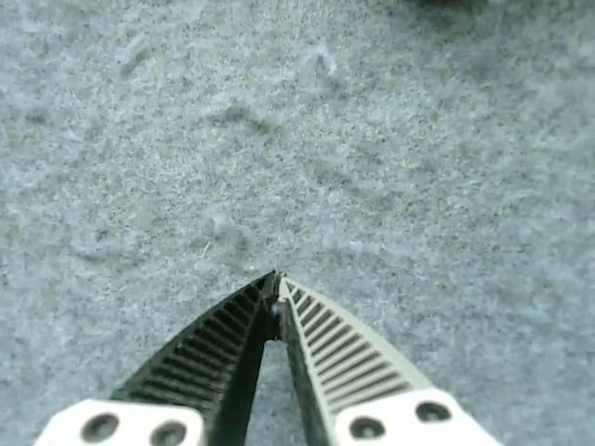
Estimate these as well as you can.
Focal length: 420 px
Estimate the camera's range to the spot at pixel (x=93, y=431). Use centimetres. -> 7.1
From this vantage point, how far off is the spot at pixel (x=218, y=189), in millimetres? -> 145
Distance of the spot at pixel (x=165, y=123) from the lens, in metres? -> 0.150
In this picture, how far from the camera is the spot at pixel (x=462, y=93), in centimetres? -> 13.6
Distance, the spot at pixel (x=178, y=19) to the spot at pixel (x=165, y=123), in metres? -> 0.038
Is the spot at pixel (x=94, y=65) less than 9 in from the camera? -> yep
